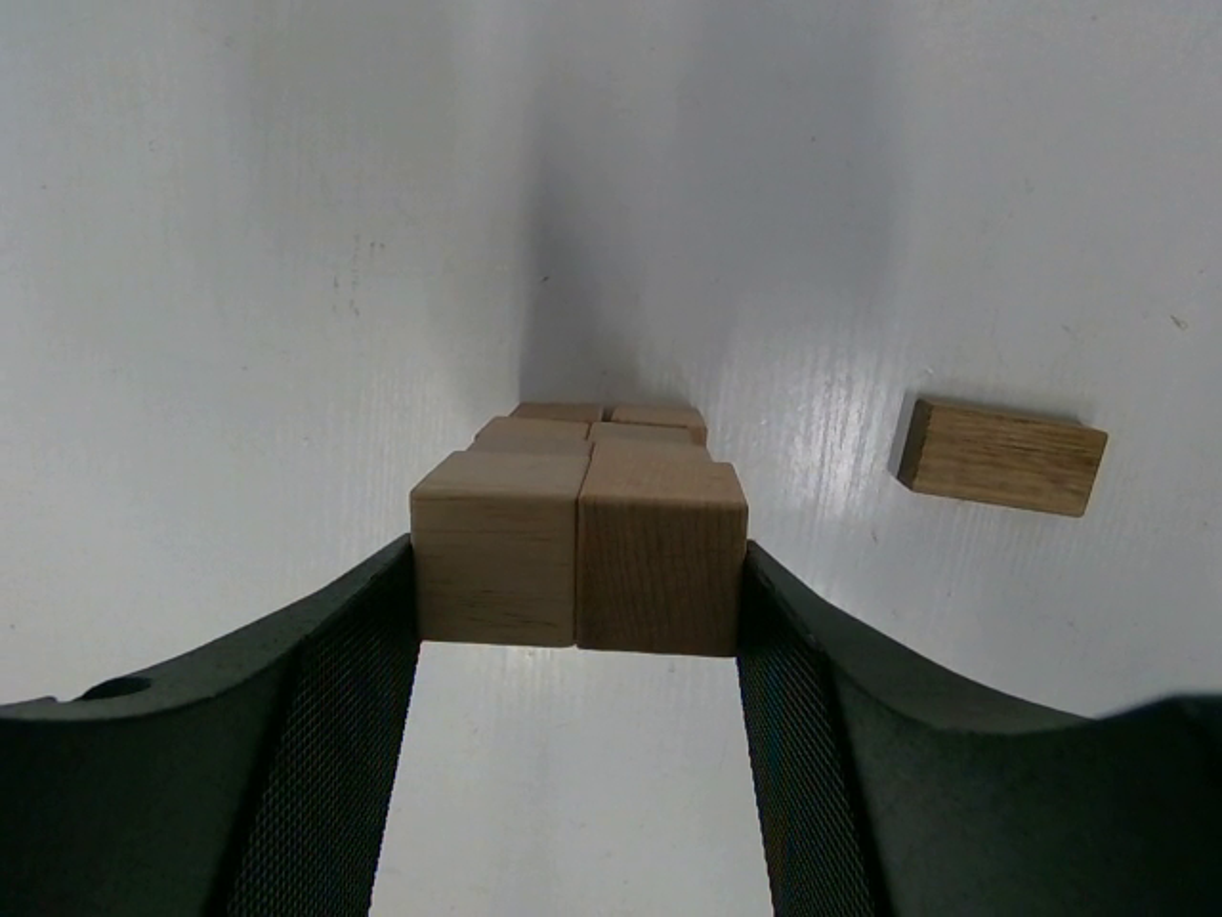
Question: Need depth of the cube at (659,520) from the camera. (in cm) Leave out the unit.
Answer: 13.1

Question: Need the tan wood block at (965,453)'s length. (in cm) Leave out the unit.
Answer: 6.1

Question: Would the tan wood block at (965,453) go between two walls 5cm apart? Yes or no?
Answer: Yes.

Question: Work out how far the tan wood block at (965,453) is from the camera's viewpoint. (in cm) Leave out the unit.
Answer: 24.3

